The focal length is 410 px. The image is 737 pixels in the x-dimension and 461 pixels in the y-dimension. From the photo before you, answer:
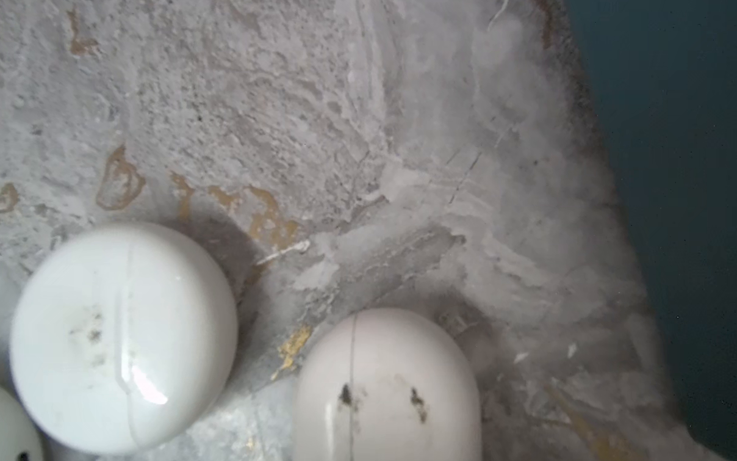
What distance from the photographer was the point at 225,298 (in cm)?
9.9

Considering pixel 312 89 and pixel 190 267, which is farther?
pixel 312 89

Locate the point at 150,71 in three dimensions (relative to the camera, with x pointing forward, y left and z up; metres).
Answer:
(0.123, 0.062, 0.042)

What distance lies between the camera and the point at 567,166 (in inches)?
4.11

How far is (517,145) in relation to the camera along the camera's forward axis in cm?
10.7

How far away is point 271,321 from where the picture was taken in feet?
0.353

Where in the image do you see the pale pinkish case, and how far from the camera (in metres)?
[385,433], 0.073 metres

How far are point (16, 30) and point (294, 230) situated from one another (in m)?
0.103

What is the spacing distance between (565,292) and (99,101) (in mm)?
137

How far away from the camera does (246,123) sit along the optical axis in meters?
0.117

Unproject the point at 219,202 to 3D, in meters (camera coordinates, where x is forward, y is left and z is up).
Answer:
(0.114, 0.040, 0.007)

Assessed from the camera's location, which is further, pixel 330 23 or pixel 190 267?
pixel 330 23

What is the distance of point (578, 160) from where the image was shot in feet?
0.342

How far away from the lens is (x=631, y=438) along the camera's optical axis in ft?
0.302

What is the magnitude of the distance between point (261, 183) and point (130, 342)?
0.047 m

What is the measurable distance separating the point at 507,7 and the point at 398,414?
103 millimetres

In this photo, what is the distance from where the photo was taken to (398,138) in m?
0.111
